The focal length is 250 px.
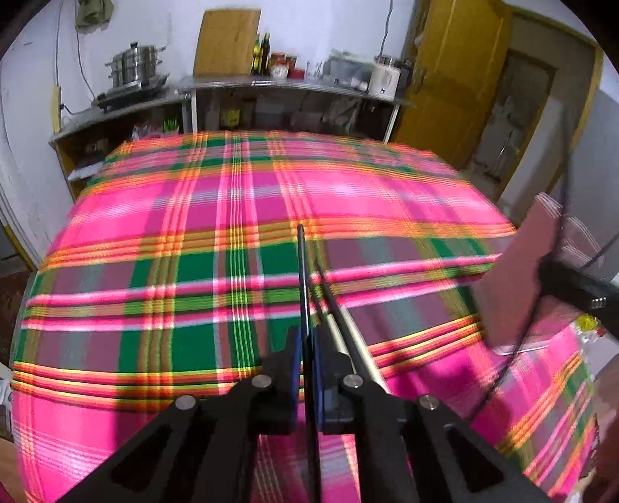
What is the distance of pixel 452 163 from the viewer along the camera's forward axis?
5.401 ft

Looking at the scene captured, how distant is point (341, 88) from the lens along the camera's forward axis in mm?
1021

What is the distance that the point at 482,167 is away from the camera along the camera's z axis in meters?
2.772

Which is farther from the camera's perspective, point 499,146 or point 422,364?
point 499,146

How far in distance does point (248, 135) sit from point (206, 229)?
27.0 cm

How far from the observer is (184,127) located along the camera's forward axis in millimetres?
875

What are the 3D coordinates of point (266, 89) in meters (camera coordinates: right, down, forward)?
(-0.230, -0.901, 1.140)

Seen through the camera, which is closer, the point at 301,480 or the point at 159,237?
the point at 301,480

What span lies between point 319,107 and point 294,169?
1.230 meters

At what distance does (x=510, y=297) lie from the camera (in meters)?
0.181

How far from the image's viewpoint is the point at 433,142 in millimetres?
1434

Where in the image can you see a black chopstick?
[303,282]

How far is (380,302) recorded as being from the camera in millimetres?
208

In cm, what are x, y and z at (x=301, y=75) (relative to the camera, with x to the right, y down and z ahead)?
(-3.7, -97.9, 111.5)

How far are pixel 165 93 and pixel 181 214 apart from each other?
0.946 meters

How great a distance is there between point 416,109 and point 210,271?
151.9 centimetres

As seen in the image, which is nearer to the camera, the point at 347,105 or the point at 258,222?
the point at 258,222

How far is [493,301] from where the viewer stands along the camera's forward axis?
0.207 m
